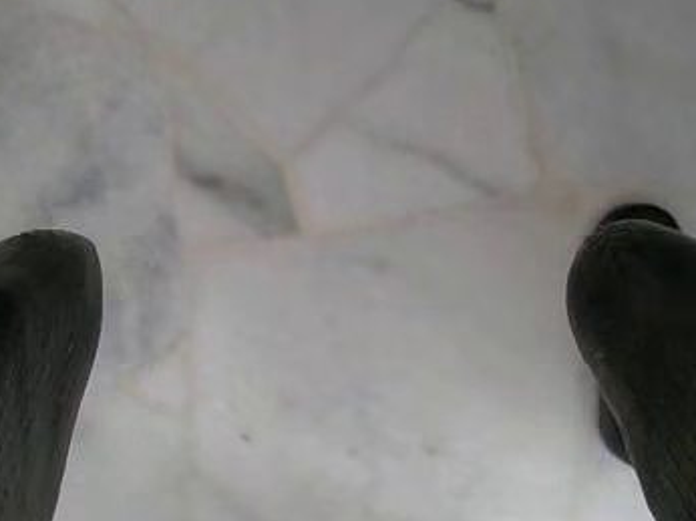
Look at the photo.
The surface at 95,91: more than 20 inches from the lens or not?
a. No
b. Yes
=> b
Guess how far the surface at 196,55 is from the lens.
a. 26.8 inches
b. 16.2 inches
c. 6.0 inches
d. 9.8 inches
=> a
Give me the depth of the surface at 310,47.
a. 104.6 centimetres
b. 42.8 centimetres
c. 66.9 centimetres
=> c
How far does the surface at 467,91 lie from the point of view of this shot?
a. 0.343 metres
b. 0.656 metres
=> b
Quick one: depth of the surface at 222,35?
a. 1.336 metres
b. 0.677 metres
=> b
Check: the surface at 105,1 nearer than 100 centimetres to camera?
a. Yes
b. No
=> a
